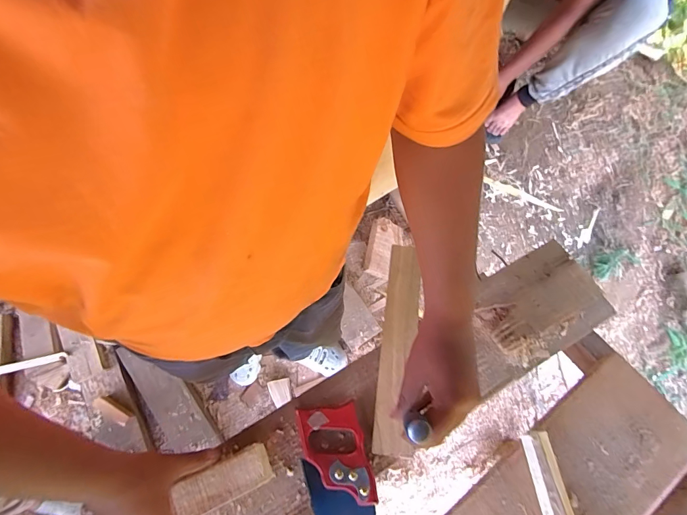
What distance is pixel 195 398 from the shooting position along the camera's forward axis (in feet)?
3.842

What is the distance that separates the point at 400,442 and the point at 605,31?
4.378ft

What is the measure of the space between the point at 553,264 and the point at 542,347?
0.142 metres

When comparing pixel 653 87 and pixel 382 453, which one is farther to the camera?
pixel 653 87

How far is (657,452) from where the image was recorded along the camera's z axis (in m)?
0.548

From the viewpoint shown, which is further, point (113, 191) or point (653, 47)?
point (653, 47)

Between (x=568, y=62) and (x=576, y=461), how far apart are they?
1239 mm

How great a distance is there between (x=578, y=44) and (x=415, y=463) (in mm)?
1444

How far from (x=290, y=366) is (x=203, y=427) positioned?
32.0 cm

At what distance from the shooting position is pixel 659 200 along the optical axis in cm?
152.9

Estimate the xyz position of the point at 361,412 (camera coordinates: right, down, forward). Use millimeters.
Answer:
(28, 235, 557)

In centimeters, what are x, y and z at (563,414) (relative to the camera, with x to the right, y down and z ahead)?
(33.6, 23.9, 55.9)

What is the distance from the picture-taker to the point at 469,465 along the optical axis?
4.231ft

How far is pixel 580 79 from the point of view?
1240 mm

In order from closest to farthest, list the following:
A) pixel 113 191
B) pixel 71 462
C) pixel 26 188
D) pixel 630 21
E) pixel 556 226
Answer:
pixel 26 188, pixel 113 191, pixel 71 462, pixel 630 21, pixel 556 226

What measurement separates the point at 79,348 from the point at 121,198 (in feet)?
4.081

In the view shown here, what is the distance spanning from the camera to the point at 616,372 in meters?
0.583

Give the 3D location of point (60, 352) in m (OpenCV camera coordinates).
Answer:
(-0.868, 0.291, 1.139)

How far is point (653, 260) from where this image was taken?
153.3 centimetres

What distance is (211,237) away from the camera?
0.233m

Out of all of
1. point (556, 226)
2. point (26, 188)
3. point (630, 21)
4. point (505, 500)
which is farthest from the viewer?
point (556, 226)

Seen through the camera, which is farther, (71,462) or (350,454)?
(350,454)

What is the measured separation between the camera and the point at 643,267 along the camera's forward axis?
1536mm
